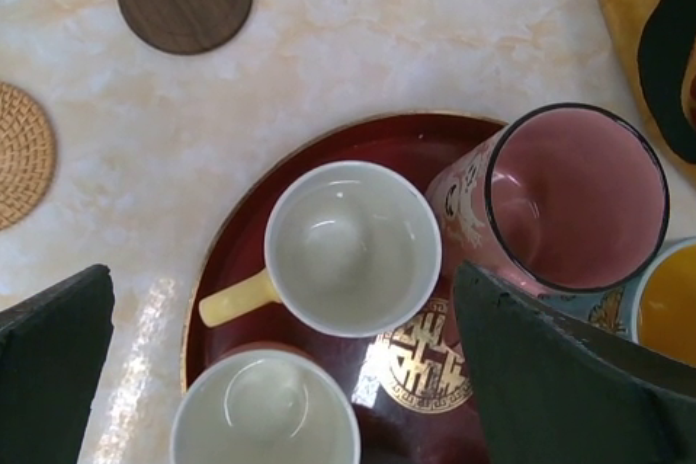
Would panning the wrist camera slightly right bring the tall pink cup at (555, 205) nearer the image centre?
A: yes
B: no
A: yes
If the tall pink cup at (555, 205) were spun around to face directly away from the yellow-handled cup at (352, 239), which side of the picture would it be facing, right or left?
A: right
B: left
A: right
